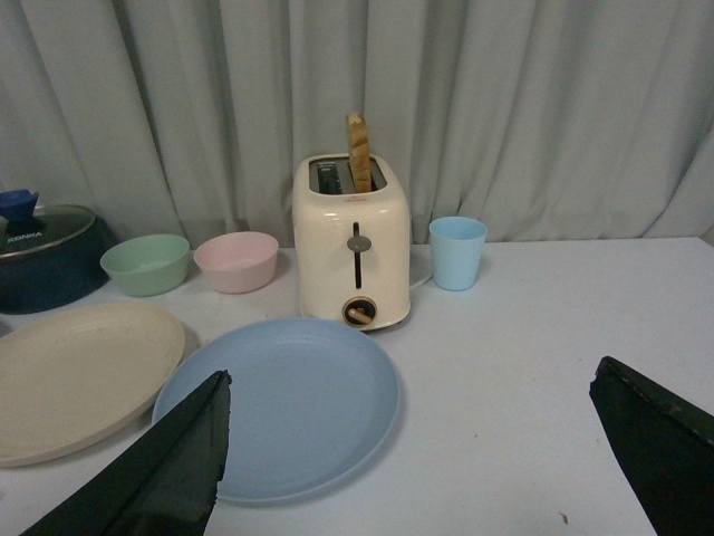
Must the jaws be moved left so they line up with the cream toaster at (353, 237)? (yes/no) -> Yes
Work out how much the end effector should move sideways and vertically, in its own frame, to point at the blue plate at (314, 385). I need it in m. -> 0.05 m to the left, 0.26 m down
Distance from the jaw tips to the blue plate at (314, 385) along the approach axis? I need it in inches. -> 10 in
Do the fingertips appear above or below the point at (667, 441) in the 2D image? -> Above
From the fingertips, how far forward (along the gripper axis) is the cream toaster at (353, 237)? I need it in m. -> 0.34 m
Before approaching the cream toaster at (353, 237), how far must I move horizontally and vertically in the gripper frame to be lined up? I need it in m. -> 0.01 m to the left, 0.13 m down
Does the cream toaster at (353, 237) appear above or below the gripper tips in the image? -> Above
